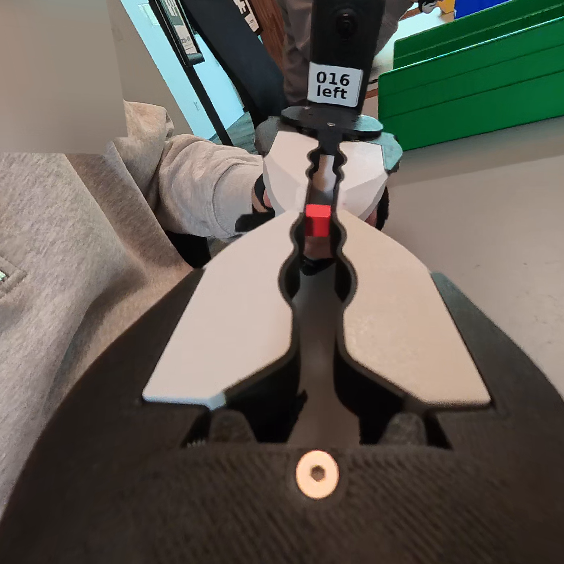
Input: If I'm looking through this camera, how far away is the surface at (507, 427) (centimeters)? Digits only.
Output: 6.1
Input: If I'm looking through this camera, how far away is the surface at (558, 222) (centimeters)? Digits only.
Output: 23.3
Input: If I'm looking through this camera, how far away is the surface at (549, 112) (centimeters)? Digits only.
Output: 32.8
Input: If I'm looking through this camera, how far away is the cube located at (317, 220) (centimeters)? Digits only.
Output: 13.9
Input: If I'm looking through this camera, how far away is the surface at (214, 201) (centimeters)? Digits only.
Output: 34.3
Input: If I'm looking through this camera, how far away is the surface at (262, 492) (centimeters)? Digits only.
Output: 5.4
